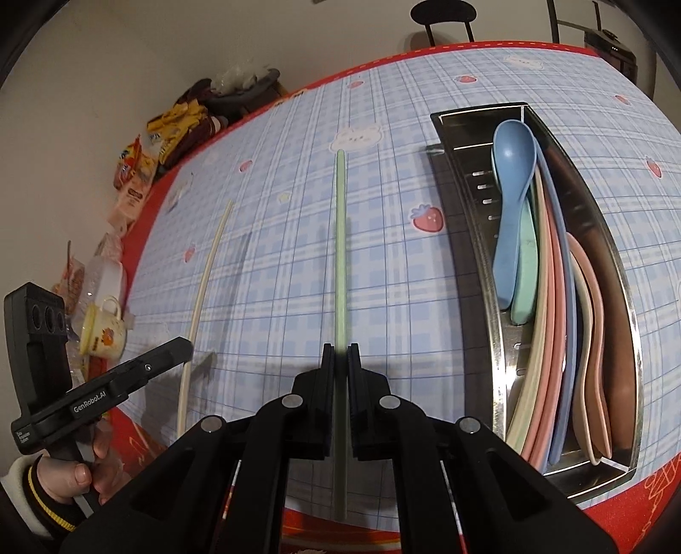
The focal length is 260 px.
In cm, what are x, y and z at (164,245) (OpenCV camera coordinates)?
(-32.1, -7.1, 40.3)

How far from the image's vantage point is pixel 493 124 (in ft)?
0.557

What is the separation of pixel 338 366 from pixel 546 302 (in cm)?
12.4

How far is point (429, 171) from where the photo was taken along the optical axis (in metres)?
0.209

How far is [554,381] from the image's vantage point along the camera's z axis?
3.89 inches

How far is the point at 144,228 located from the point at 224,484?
2.259 ft

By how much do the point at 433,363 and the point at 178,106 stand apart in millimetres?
1183

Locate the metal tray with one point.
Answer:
[477, 230]

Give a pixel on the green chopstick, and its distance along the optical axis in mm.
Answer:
(341, 239), 162 mm

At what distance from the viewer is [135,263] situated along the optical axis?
46.4 cm

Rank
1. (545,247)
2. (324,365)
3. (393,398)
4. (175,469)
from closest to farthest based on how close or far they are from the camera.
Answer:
1. (175,469)
2. (393,398)
3. (324,365)
4. (545,247)

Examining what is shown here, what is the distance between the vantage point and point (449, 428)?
0.236ft

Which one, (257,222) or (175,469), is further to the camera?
(257,222)

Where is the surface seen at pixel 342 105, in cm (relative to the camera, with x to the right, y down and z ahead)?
(0.6, -26.2, 32.0)

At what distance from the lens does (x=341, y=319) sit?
133mm

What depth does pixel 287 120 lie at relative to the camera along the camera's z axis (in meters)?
0.372

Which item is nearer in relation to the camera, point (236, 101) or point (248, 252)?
point (248, 252)

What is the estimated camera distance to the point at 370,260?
201 mm

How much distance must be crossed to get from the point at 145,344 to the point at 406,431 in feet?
1.340
